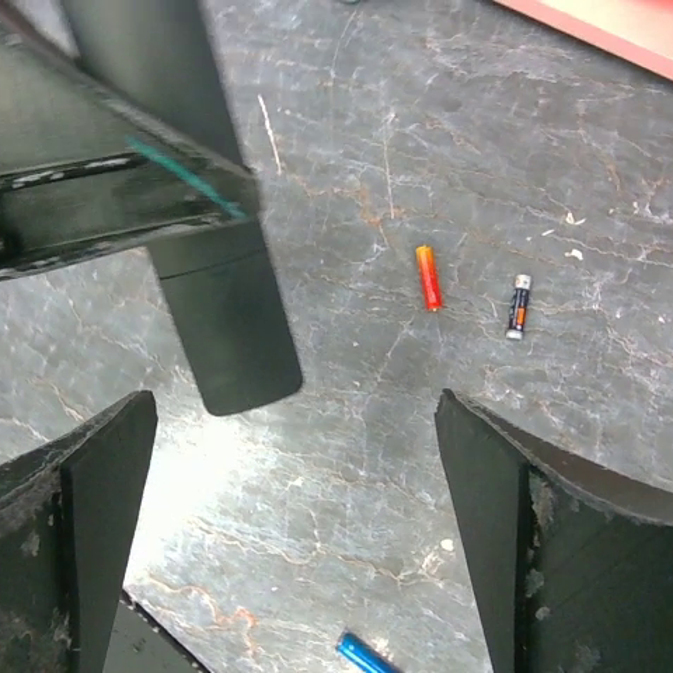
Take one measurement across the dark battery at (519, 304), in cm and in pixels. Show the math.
Physical size ≈ 4.1 cm
Edges: (514, 338), (524, 275)
Apparent size = √((524 − 514)² + (338 − 275)²) = 64 px
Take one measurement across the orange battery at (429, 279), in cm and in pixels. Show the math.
Physical size ≈ 4.4 cm
Edges: (423, 245), (435, 310)
Apparent size = √((435 − 423)² + (310 − 245)²) = 66 px
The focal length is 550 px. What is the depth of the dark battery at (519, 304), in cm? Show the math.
Depth = focal length × physical size ÷ apparent size = 550 × 4.1 ÷ 64 = 35.2 cm
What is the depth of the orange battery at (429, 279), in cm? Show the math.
Depth = focal length × physical size ÷ apparent size = 550 × 4.4 ÷ 66 = 36.7 cm
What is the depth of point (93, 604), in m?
0.106
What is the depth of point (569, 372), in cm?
34.1
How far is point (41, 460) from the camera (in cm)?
9.8
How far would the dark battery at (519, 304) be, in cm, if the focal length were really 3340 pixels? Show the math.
Depth = focal length × physical size ÷ apparent size = 3340 × 4.1 ÷ 64 = 214.0 cm
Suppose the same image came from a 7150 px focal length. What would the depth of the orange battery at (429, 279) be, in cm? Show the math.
Depth = focal length × physical size ÷ apparent size = 7150 × 4.4 ÷ 66 = 476.7 cm
